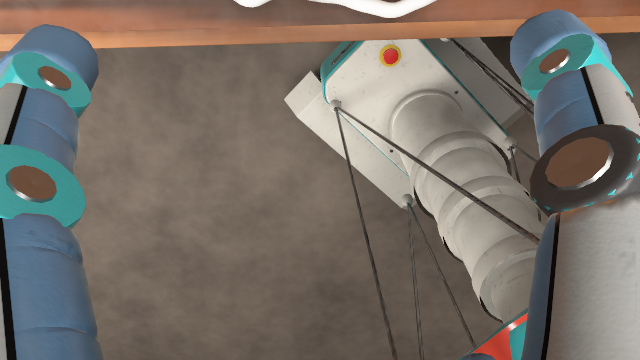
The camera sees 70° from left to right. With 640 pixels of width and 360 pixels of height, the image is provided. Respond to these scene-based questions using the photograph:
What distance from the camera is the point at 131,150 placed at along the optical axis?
4.348 ft

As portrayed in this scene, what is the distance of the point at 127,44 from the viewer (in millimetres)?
450

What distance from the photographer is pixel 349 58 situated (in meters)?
0.986

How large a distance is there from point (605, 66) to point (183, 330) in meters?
1.775

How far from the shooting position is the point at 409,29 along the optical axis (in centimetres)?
45.3

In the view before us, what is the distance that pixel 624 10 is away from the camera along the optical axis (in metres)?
0.450

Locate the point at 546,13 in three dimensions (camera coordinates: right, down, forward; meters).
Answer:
(0.047, -0.034, 0.095)

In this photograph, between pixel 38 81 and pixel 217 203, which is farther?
pixel 217 203

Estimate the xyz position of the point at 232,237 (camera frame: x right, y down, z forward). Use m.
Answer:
(-0.283, 0.186, 1.482)

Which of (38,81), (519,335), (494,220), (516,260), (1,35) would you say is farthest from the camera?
(494,220)

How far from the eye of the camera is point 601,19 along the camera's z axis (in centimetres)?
45.5

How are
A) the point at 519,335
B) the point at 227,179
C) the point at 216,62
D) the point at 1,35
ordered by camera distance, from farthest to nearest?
the point at 227,179 > the point at 216,62 > the point at 1,35 > the point at 519,335

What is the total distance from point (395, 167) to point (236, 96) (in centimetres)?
47.6

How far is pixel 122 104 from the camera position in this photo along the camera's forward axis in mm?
1259

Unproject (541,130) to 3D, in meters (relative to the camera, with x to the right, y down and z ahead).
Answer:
(0.037, -0.008, 0.076)

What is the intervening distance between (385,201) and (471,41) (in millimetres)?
553

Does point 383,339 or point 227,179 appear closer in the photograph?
point 227,179

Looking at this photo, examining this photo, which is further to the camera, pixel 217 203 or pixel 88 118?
pixel 217 203

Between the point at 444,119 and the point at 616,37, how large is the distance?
70.9 centimetres

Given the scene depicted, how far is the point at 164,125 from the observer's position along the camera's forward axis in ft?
4.241

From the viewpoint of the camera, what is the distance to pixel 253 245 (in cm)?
150.1

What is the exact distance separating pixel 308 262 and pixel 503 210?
3.256 ft

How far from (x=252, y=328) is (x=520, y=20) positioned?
4.851ft
